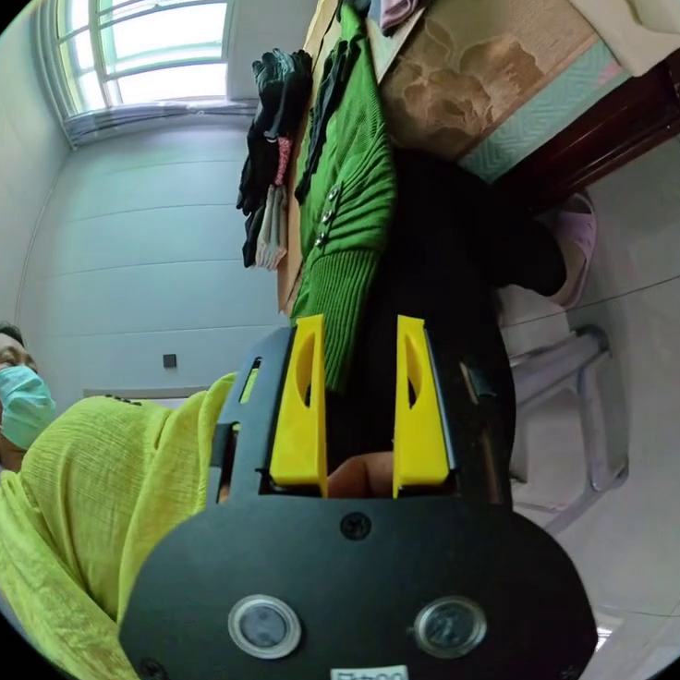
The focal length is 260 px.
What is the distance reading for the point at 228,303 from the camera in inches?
79.67

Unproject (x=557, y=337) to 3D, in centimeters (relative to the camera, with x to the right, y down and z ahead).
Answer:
(56.6, -0.1, 52.4)

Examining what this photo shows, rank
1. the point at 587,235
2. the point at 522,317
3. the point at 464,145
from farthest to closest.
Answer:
the point at 522,317 → the point at 587,235 → the point at 464,145

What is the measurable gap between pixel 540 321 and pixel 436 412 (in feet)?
2.38

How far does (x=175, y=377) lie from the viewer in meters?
1.82

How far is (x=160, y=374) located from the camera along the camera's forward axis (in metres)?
1.78

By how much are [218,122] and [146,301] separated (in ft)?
6.96

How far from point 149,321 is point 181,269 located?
0.51 m

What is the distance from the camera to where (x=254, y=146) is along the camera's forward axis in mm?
1003

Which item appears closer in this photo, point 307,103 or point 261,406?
point 261,406

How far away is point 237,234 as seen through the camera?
83.38 inches

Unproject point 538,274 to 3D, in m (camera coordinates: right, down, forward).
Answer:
(0.380, -0.125, 0.396)

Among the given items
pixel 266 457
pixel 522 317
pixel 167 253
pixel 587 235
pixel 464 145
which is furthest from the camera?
pixel 167 253

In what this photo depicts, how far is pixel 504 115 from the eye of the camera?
0.649 ft

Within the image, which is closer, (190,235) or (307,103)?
(307,103)

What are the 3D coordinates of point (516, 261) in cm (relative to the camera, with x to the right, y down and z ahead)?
(30.2, -13.4, 36.5)

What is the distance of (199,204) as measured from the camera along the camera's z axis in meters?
2.03

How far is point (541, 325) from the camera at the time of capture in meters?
0.57

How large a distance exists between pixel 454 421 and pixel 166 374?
7.371 ft

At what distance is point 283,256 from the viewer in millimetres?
1323

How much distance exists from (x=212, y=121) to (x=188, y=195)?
1050 millimetres

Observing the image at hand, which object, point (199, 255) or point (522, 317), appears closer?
point (522, 317)

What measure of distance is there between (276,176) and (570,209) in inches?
52.11
